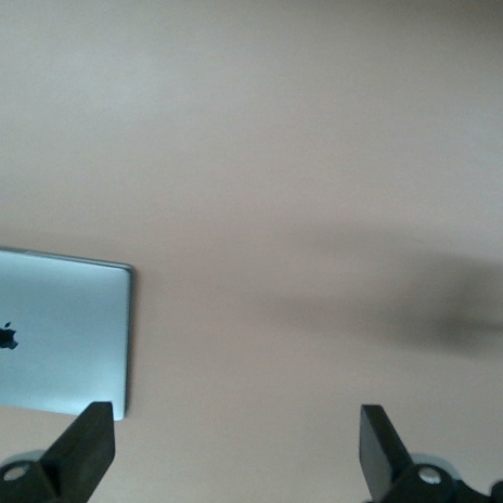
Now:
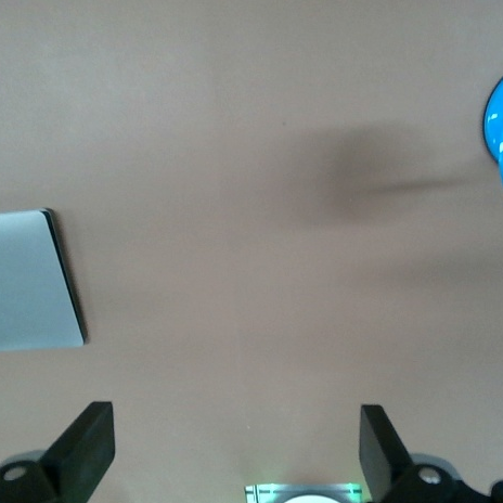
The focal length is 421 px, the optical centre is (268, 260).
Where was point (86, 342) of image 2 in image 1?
[126, 415]
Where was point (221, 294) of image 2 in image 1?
[296, 395]
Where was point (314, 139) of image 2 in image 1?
[444, 262]
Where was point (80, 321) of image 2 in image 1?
[127, 392]
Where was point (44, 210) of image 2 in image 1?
[127, 267]
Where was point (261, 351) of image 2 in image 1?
[320, 462]
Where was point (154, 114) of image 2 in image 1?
[284, 197]
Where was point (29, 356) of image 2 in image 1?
[52, 417]
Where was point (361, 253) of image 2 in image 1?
[455, 384]
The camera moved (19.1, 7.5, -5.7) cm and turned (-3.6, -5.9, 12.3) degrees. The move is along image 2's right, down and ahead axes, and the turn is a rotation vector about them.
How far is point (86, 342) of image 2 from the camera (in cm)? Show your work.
Match in image 1: (126, 415)
Lens distortion: small
Without the rotation = (126, 415) rotated by (3.6, 5.9, -12.3) degrees = (207, 403)
Disparity in x = 207 - 86 = 121 px
Pixels from centre = 207 - 268 = -61 px
Depth = (focal length * move right - pixels from centre * move ahead) / disparity = (421 * 19.1 - (-61) * (-5.7)) / 121 = (8041.1 - 347.7) / 121 = 7693.4 / 121 = 63.6 cm
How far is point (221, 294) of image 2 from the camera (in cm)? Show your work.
Match in image 1: (296, 395)
Lens distortion: small
Without the rotation = (296, 395) rotated by (3.6, 5.9, -12.3) degrees = (364, 355)
Disparity in x = 364 - 221 = 143 px
Pixels from centre = 364 - 268 = 96 px
Depth = (focal length * move right - pixels from centre * move ahead) / disparity = (421 * 19.1 - 96 * (-5.7)) / 143 = (8041.1 - (-547.2)) / 143 = 8588.3 / 143 = 60.1 cm
